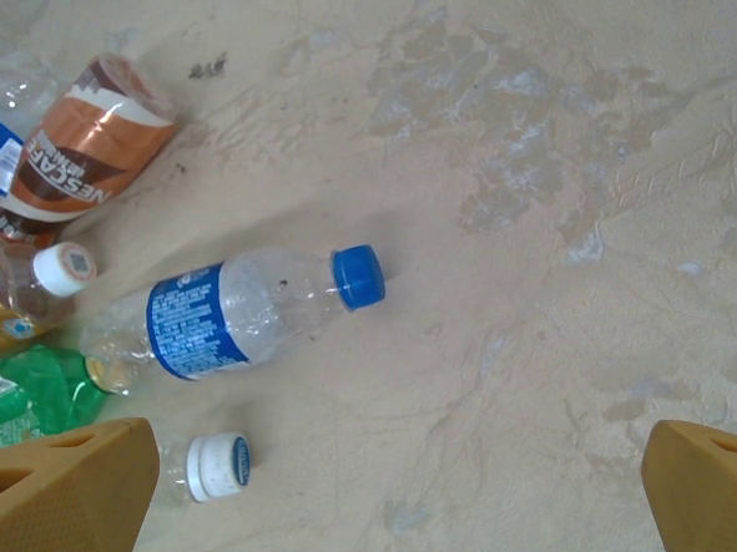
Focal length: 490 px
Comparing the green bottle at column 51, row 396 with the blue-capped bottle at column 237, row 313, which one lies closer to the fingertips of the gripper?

The blue-capped bottle.

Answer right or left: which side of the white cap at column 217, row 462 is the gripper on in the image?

Right.

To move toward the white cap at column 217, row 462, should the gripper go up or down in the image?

Down.

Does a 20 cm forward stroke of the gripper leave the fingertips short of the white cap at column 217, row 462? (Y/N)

N.

